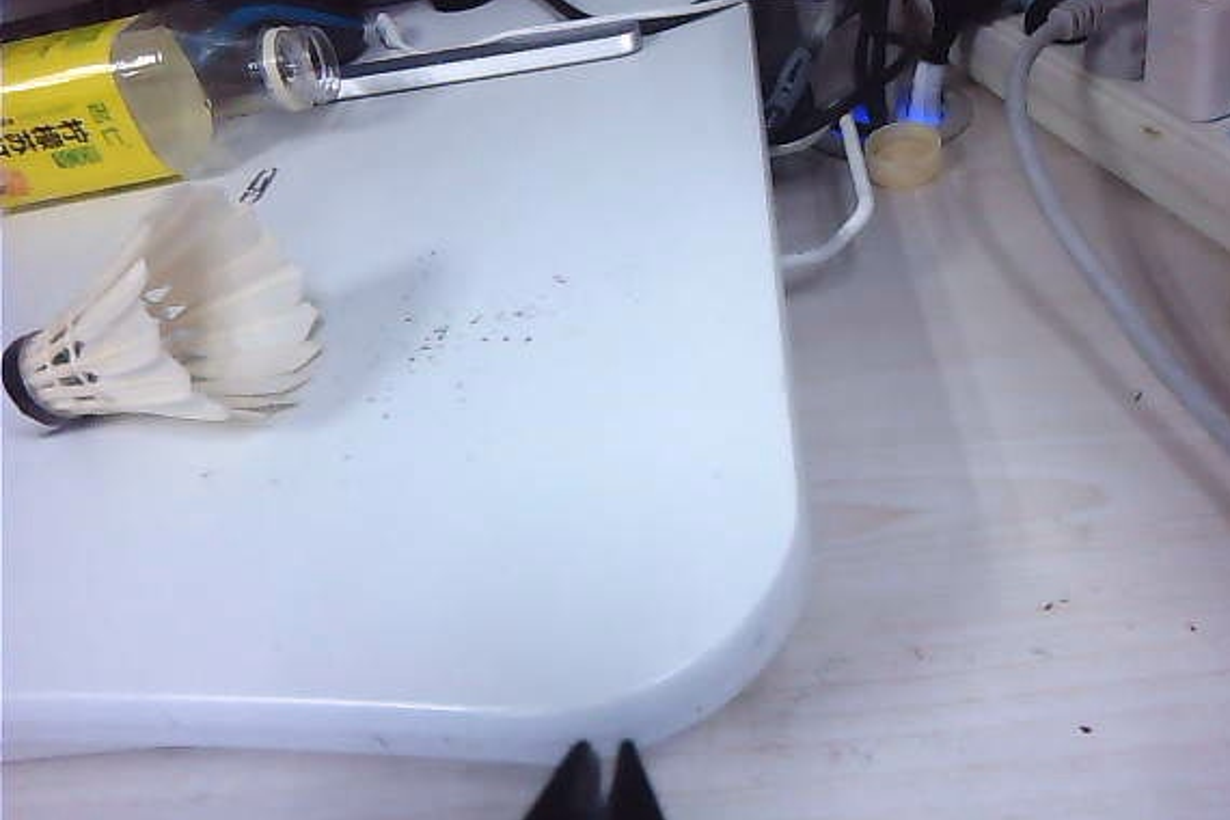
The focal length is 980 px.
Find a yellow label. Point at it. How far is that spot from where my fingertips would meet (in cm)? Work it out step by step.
Where the fingertips would meet: pixel (611, 754), depth ≈ 9.6 cm
Yellow label: pixel (70, 132), depth ≈ 37.5 cm
Ahead = object depth - fingertip depth = 37.5 - 9.6 = 27.9 cm
Right of the fingertips ≈ -23.2 cm
Down from the fingertips ≈ -12.8 cm
Distance = sqrt(ahead^2 + right^2 + down^2) = sqrt(27.9^2 + (-23.2)^2 + (-12.8)^2) = 38.5 cm
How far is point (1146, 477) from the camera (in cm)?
27.0
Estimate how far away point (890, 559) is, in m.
0.264
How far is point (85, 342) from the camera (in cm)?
25.3
